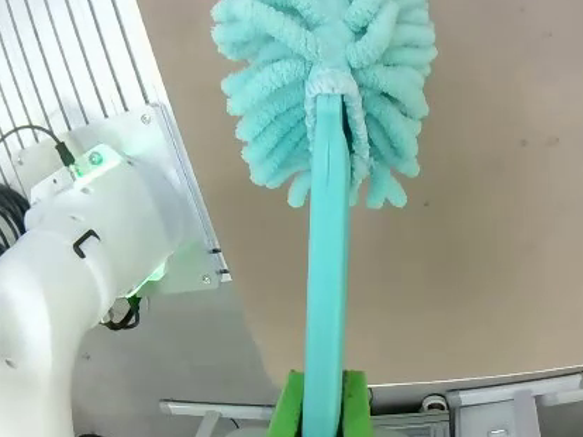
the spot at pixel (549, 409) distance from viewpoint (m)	1.497
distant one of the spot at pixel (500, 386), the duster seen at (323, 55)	spot at pixel (500, 386)
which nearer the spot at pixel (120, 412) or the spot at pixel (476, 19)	spot at pixel (476, 19)
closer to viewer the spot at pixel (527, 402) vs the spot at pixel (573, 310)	spot at pixel (573, 310)
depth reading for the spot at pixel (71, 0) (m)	0.515
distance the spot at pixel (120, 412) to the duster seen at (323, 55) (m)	2.203
